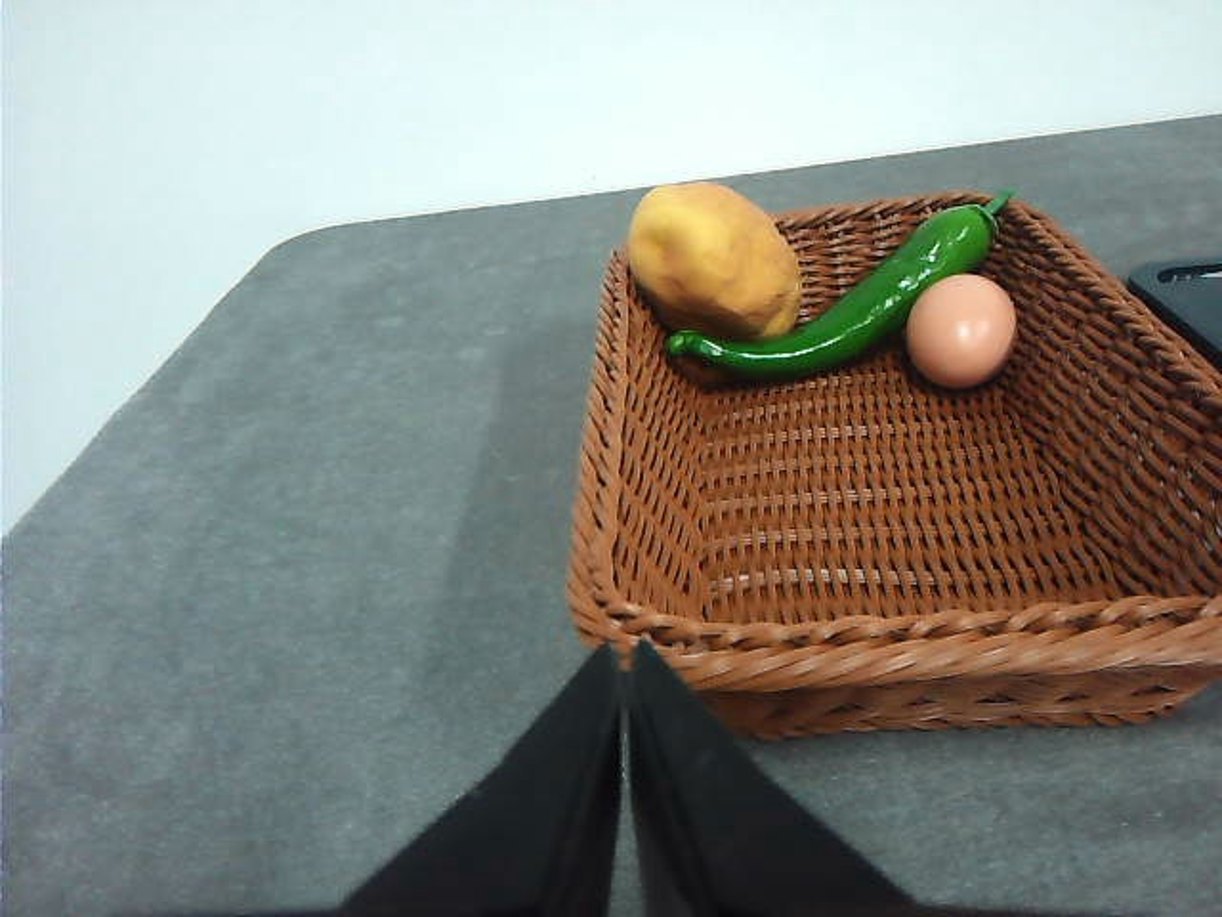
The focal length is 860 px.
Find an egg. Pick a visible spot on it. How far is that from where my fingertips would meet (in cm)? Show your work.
Where the fingertips would meet: at (632, 667), depth ≈ 12.3 cm
Egg: at (961, 325), depth ≈ 34.7 cm
Ahead = object depth - fingertip depth = 34.7 - 12.3 = 22.4 cm
Right of the fingertips ≈ 13.3 cm
Down from the fingertips ≈ -8.3 cm
Straight-line distance = sqrt(ahead^2 + right^2 + down^2) = sqrt(22.4^2 + 13.3^2 + (-8.3)^2) = 27.3 cm
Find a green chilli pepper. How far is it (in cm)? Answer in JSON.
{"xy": [948, 243], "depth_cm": 38.4}
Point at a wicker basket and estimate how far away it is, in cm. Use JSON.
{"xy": [860, 545], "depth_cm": 29.8}
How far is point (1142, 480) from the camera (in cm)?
27.3
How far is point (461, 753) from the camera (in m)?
0.257
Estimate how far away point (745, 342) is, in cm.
37.7
